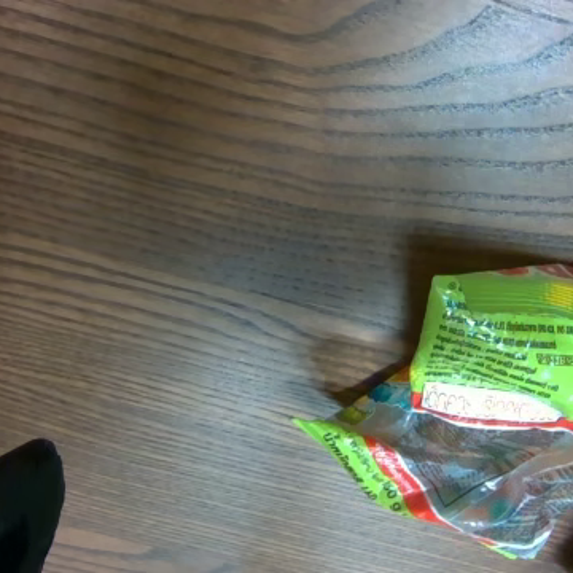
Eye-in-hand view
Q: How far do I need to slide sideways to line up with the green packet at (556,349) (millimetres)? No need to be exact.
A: right by 71
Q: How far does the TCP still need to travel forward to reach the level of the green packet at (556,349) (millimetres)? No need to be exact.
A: 63
